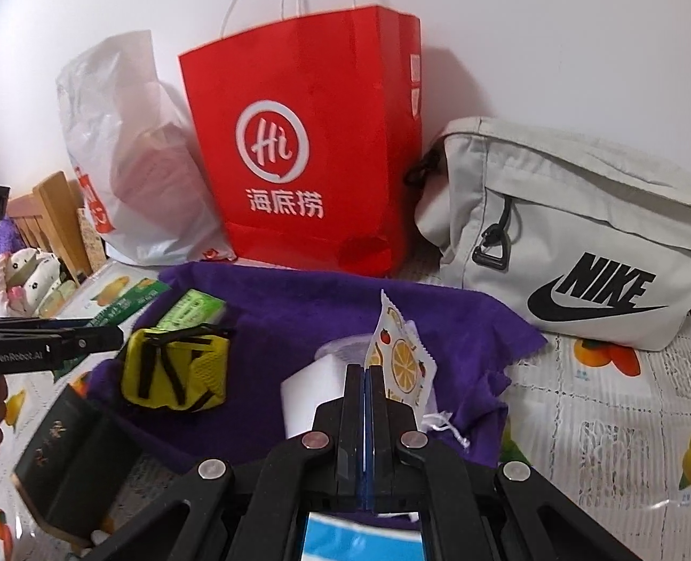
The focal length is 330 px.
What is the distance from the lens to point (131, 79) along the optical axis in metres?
0.266

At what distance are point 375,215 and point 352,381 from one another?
21.5 centimetres

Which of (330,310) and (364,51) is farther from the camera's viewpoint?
(330,310)

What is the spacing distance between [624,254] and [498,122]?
15.3cm

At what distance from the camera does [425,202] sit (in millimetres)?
315

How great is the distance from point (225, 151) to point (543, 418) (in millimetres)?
399

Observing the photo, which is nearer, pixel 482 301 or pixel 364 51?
pixel 364 51

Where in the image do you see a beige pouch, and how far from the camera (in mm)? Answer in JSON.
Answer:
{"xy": [586, 225], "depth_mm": 209}

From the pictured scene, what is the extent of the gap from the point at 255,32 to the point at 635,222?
1.211 feet

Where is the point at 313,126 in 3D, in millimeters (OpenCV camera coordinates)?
(-29, -135, 265)

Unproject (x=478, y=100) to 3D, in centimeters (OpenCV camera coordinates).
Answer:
(14.5, -20.2, 30.4)

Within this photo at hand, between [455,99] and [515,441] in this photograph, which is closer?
[515,441]

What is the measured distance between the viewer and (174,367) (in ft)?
0.821

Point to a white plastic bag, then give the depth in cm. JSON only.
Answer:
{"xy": [139, 162], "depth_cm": 32.2}

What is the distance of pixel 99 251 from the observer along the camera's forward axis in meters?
0.722

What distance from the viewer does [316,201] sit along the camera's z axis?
0.313m

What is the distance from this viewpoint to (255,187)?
336 mm

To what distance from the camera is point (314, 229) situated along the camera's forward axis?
0.337 meters

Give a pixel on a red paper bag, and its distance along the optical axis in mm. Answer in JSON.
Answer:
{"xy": [303, 162], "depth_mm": 292}

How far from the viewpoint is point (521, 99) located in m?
0.283
